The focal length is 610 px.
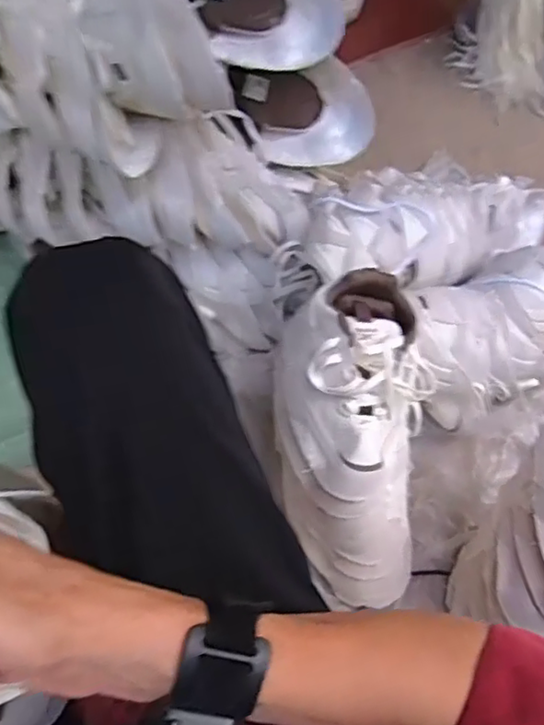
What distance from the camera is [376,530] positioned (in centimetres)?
62.8

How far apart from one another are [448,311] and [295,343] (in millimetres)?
195

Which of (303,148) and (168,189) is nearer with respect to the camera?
(168,189)

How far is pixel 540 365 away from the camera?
0.710m

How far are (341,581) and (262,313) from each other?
346 millimetres

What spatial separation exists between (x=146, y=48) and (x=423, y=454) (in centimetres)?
51.7

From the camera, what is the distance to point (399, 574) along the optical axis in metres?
0.683

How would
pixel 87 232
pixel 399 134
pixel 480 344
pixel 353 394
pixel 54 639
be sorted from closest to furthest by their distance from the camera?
pixel 54 639 < pixel 353 394 < pixel 480 344 < pixel 87 232 < pixel 399 134

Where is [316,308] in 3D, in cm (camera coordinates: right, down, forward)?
(4.6, -4.8, 59.5)

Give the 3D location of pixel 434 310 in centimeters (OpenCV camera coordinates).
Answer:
(18.6, -5.7, 68.8)

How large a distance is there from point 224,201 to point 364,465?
0.324 meters

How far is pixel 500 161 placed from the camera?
1082mm

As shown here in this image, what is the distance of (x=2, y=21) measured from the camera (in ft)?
2.123

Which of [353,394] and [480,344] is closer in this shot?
[353,394]

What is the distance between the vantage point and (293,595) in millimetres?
334

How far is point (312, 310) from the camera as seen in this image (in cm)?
60.0

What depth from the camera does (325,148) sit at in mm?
837

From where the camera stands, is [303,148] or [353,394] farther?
[303,148]

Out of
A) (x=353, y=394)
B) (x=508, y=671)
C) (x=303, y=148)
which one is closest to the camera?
(x=508, y=671)

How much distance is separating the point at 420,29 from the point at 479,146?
326mm

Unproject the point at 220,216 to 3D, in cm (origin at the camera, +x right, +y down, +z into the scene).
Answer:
(-5.0, -15.3, 70.6)

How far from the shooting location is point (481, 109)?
108.9 cm

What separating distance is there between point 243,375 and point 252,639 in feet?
1.884
